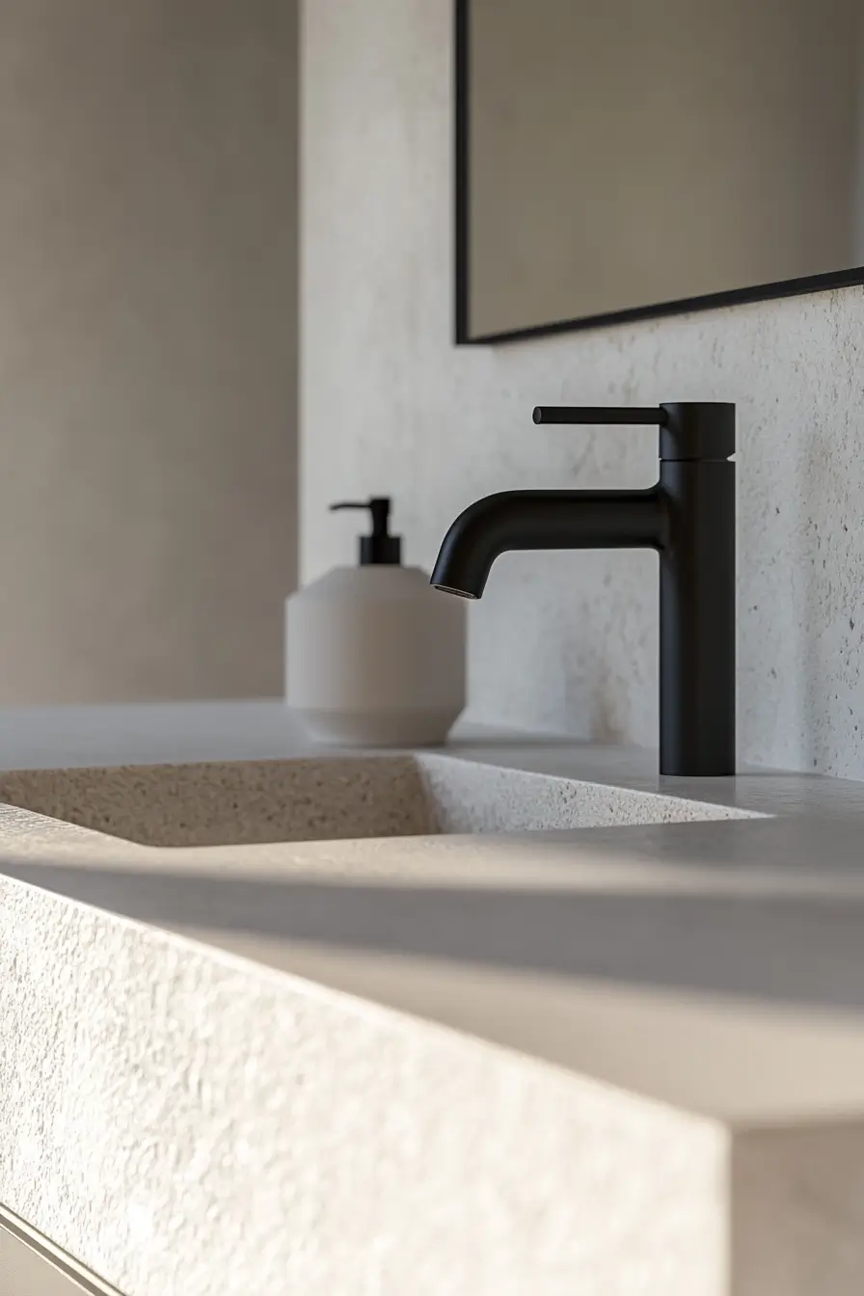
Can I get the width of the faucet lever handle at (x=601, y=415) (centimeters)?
0.8 centimeters
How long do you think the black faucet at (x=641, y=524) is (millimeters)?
203 millimeters
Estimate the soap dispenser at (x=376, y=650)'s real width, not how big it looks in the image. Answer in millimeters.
99 millimeters
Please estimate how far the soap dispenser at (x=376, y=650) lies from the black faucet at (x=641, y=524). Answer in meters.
0.219 meters
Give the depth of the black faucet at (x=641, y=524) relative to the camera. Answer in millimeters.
1382 millimeters
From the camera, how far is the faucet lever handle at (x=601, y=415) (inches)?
53.8 inches
